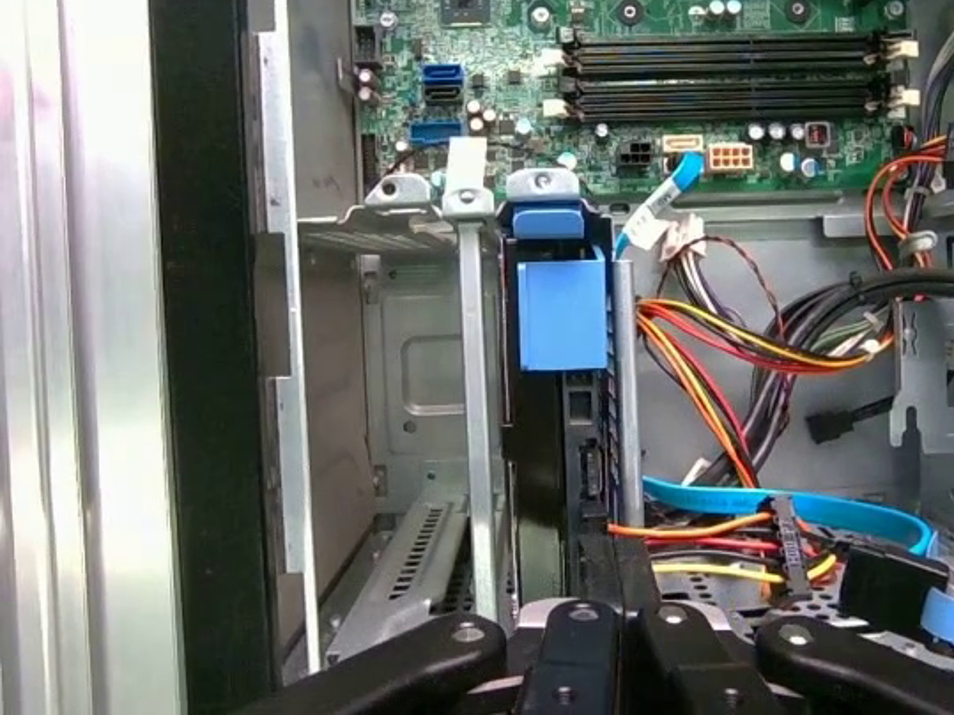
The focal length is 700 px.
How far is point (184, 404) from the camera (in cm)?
15.0
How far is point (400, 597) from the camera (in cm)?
21.4
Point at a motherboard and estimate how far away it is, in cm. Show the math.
Position in the image: (599, 20)
Edge pixels: (356, 32), (901, 32)
Size in pixels = 901 - 356 = 545 px
Physical size ≈ 23.8 cm
Distance from the camera = focal length * physical size / size in pixels = 700 * 23.8 / 545 = 30.6 cm
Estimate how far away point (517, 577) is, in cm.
17.4
